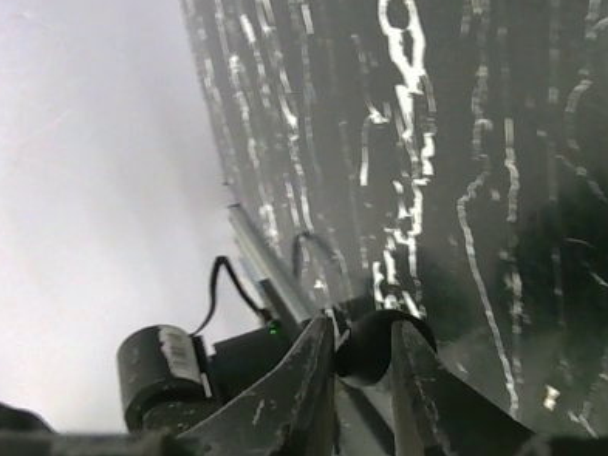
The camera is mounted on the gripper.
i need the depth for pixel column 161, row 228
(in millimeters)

769 millimeters

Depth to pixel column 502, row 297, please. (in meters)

0.154 meters

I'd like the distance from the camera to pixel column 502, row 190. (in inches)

5.5 inches

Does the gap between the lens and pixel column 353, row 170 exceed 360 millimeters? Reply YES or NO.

NO

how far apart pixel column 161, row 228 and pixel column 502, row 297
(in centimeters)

65.5 centimeters

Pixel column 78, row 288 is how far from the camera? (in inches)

30.3 inches

